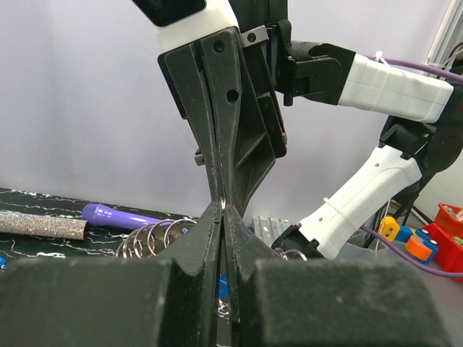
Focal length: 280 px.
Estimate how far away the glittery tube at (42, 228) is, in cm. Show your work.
True size ≈ 3.8 cm
Edges: (42, 235), (44, 216)
Apparent size = sqrt((44 - 42)^2 + (235 - 216)^2) = 19 px
Distance = focal length * true size / apparent size = 280 * 3.8 / 19 = 56.0 cm
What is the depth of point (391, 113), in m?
0.36
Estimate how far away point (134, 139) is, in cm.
66.5
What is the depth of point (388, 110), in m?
0.35
